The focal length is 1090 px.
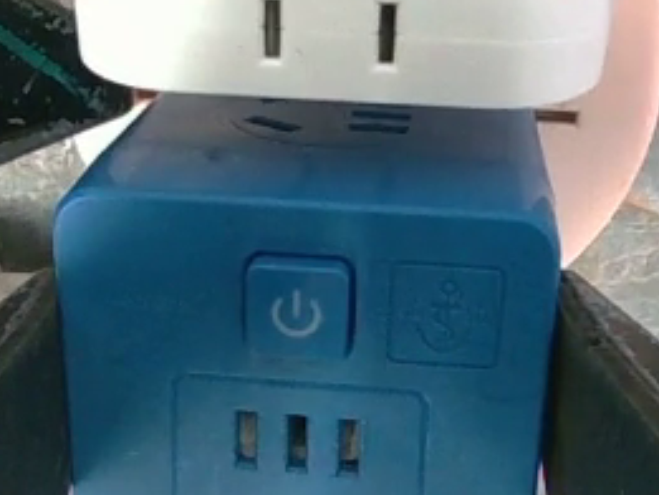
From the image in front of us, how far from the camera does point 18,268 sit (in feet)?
0.749

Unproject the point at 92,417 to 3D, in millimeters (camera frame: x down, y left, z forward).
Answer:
(20, 29, 134)

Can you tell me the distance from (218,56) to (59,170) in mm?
104

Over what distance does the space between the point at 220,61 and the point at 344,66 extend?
0.014 metres

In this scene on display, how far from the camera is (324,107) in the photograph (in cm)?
14.8

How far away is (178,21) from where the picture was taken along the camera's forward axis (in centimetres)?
12.3

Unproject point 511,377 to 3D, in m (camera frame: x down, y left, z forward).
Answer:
(0.015, -0.021, 0.128)

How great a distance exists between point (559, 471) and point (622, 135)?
7.4 centimetres

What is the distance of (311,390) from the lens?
130mm

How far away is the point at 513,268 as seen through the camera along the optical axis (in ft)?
0.405

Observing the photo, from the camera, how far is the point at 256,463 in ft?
0.442

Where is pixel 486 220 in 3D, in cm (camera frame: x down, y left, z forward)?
(-0.3, -1.7, 12.2)

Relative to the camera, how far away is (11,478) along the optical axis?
11.0 cm

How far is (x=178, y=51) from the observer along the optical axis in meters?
0.125

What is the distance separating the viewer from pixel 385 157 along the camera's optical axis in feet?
0.440
